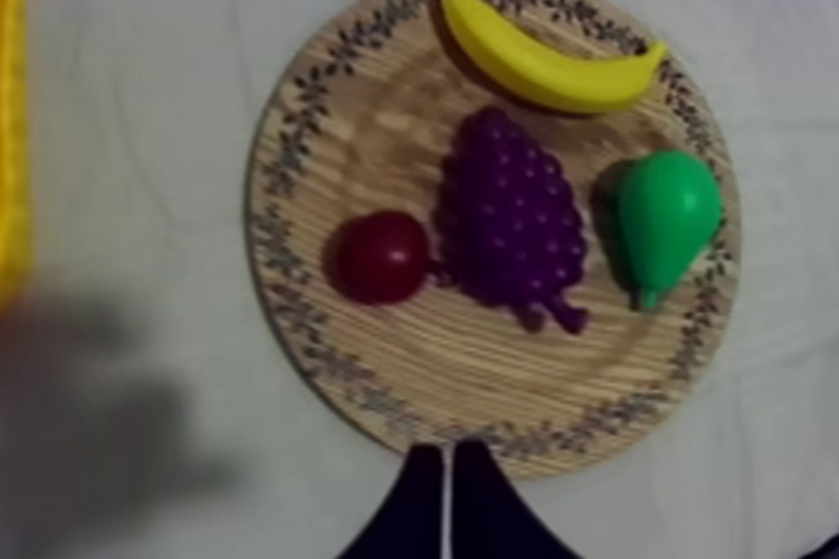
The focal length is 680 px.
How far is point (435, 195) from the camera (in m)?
0.399
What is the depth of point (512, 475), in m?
0.388
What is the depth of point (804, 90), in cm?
49.0
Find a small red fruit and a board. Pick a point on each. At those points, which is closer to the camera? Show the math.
Small red fruit: pixel (380, 256), depth ≈ 34.5 cm
Board: pixel (351, 162), depth ≈ 38.5 cm
Comparison: 34.5 < 38.5
Closer: small red fruit
